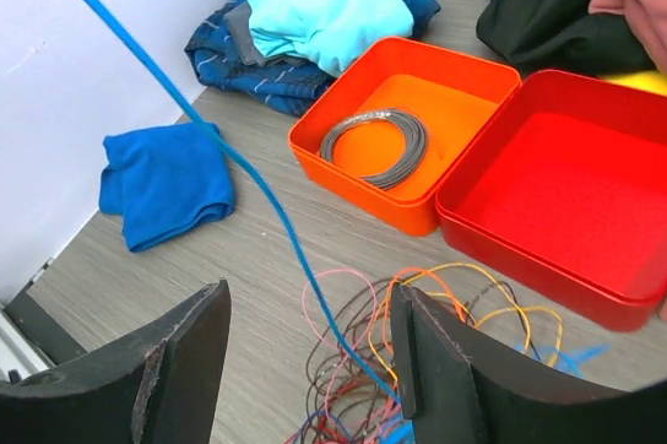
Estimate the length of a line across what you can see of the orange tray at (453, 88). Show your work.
Physical span ≈ 19.6 cm
Edges: (350, 202), (440, 47)
Span in pixels = √((440 − 350)² + (202 − 47)²) = 179 px
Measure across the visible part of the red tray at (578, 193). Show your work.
Physical span ≈ 19.3 cm
Edges: (532, 286), (635, 91)
Span in pixels = √((635 − 532)² + (286 − 91)²) = 221 px
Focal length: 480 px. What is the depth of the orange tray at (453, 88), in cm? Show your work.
Depth = focal length × physical span / span in pixels = 480 × 19.6 / 179 = 52.6 cm
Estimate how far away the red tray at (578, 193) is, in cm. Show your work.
Depth = focal length × physical span / span in pixels = 480 × 19.3 / 221 = 41.9 cm
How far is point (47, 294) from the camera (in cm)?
60.9
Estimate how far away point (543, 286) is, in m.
0.386
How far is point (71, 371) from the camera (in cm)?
7.9
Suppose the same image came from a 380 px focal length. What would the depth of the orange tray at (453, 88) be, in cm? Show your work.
Depth = focal length × physical span / span in pixels = 380 × 19.6 / 179 = 41.6 cm
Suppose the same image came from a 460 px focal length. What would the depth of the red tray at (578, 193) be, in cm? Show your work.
Depth = focal length × physical span / span in pixels = 460 × 19.3 / 221 = 40.2 cm
